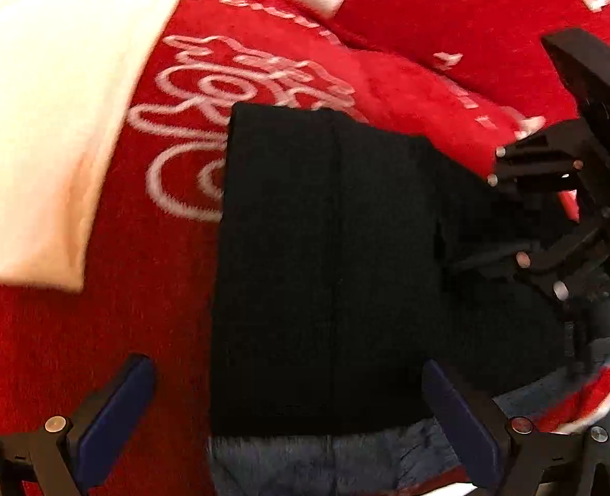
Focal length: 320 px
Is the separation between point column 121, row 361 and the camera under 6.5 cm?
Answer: no
